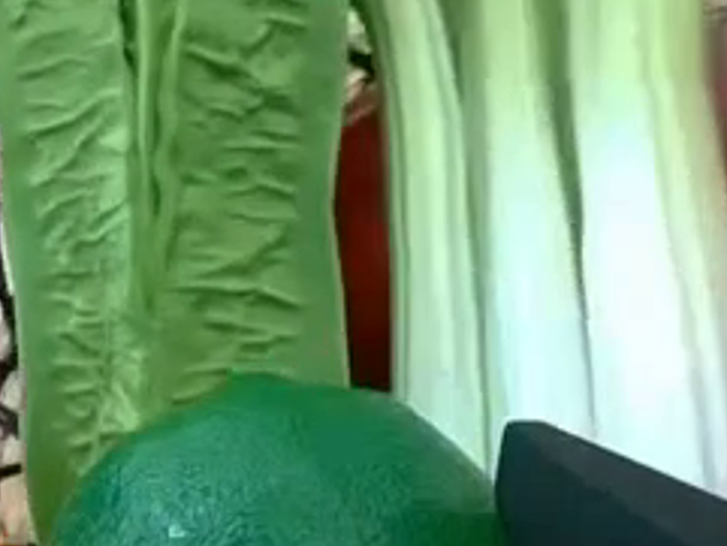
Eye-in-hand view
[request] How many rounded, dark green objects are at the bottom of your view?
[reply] There is one rounded, dark green object at the bottom.
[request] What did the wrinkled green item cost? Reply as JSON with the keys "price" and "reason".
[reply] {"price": null, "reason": "The photo can't show what it cost."}
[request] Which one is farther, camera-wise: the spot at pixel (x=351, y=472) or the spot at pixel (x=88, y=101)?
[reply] spot at pixel (x=88, y=101)
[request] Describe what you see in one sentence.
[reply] A close-up shows a long, wrinkled green item beside a bunch of pale green and white stalks, with a rounded dark green object in front, something dark red behind and a black piece at the lower right.
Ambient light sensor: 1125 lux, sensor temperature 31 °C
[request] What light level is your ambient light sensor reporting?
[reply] My ambient light sensor is reporting 1125 lux.
